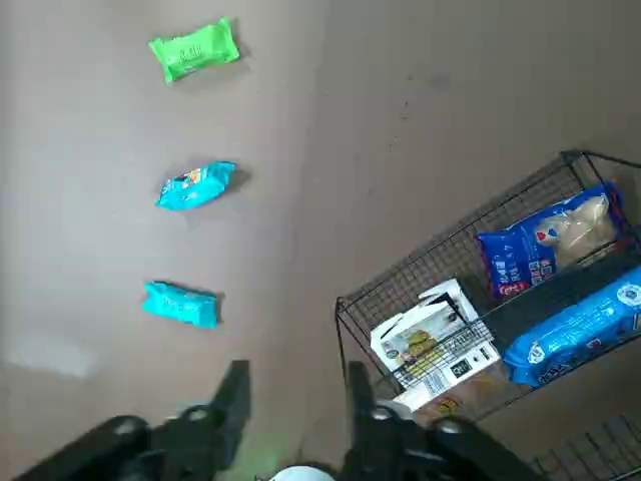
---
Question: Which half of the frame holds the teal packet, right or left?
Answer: Left.

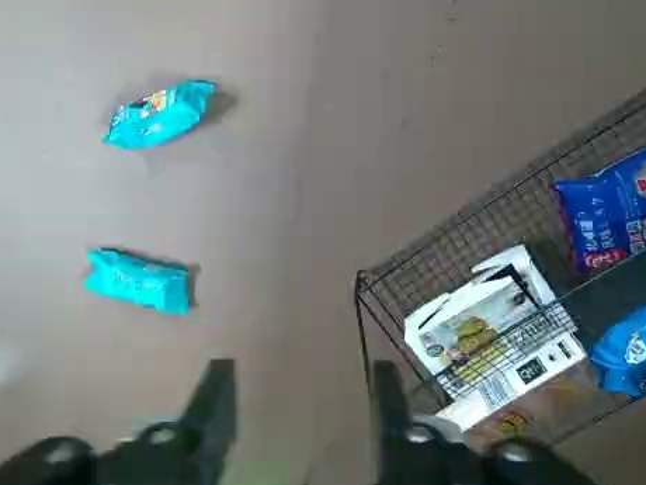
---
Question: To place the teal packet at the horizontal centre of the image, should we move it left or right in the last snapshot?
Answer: Right.

